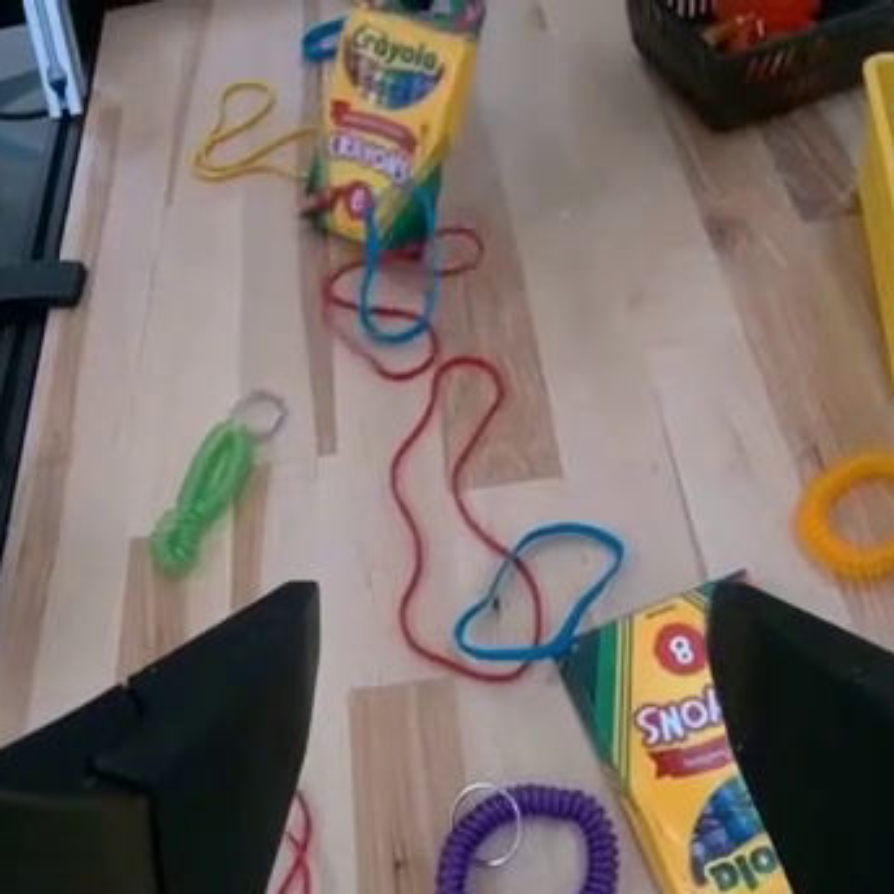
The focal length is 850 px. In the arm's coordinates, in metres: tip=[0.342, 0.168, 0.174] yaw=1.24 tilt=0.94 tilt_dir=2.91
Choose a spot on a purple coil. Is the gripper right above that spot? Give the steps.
Purple coil: at (570, 806)
Spot straight below the gripper: (546, 850)
Offset right in the picture ~ 0.008 m
Offset up in the picture ~ 0.012 m
Picture right, in the arm's axes = (cos(yaw), sin(yaw)) = (cos(1.24), sin(1.24)) = (0.325, 0.946)
Picture up, in the arm's axes = (-sin(yaw), cos(yaw)) = (-0.946, 0.325)
Move = offset right * picture right + offset up * picture up = 0.008 * (0.325, 0.946) + 0.012 * (-0.946, 0.325) = (-0.009, 0.011) m
Target = tip + move = (0.342, 0.168) + (-0.009, 0.011) = (0.333, 0.179) m
Length of the move = sqrt((-0.009)**2 + 0.011**2) = 0.014 m
Lined up (within 0.02 m)? 0.014 < 0.02, so yes
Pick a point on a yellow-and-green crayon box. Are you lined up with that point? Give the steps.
Yellow-and-green crayon box: at (401, 74)
Spot straight below the gripper: (546, 850)
Offset right in the picture ~ -0.040 m
Offset up in the picture ~ 0.300 m
Picture right, in the arm's axes = (cos(yaw), sin(yaw)) = (cos(1.24), sin(1.24)) = (0.325, 0.946)
Picture up, in the arm's axes = (-sin(yaw), cos(yaw)) = (-0.946, 0.325)
Move = offset right * picture right + offset up * picture up = -0.040 * (0.325, 0.946) + 0.300 * (-0.946, 0.325) = (-0.297, 0.060) m
Target = tip + move = (0.342, 0.168) + (-0.297, 0.060) = (0.045, 0.228) m
Length of the move = sqrt((-0.297)**2 + 0.060**2) = 0.303 m
Lined up (within 0.02 m)? 0.303 >= 0.02, so no
